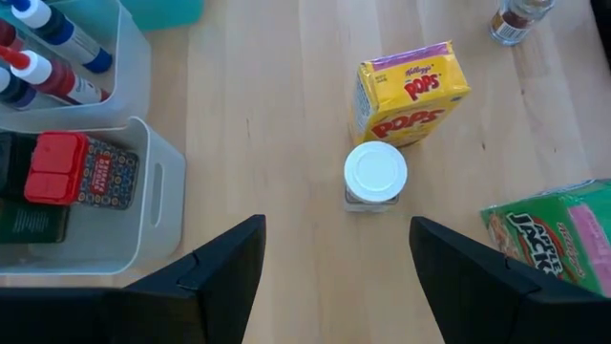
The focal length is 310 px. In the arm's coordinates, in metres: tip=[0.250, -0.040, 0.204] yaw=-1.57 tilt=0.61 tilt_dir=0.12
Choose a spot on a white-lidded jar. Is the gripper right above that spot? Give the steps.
White-lidded jar: pixel (376, 165)
Going straight down, the gripper lands at: (337, 246)
Error right in the picture ≈ 0.029 m
Error up in the picture ≈ 0.053 m
Picture right, in the arm's axes = (cos(yaw), sin(yaw)) = (cos(-1.57), sin(-1.57)) = (0.001, -1.000)
Picture up, in the arm's axes = (-sin(yaw), cos(yaw)) = (1.000, 0.001)
Move = error right * picture right + error up * picture up = 0.029 * (0.001, -1.000) + 0.053 * (1.000, 0.001) = (0.053, -0.029) m
Target = tip + move = (0.250, -0.040) + (0.053, -0.029) = (0.303, -0.069) m
Distance to move = sqrt(0.053^2 + (-0.029)^2) = 0.060 m
Lined up (within 0.02 m)? 0.060 >= 0.02, so no
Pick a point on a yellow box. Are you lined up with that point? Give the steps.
Yellow box: pixel (412, 86)
Going straight down, the gripper lands at: (337, 246)
Error right in the picture ≈ 0.054 m
Error up in the picture ≈ 0.103 m
Picture right, in the arm's axes = (cos(yaw), sin(yaw)) = (cos(-1.57), sin(-1.57)) = (0.001, -1.000)
Picture up, in the arm's axes = (-sin(yaw), cos(yaw)) = (1.000, 0.001)
Move = error right * picture right + error up * picture up = 0.054 * (0.001, -1.000) + 0.103 * (1.000, 0.001) = (0.103, -0.054) m
Target = tip + move = (0.250, -0.040) + (0.103, -0.054) = (0.353, -0.094) m
Distance to move = sqrt(0.103^2 + (-0.054)^2) = 0.116 m
Lined up (within 0.02 m)? 0.116 >= 0.02, so no
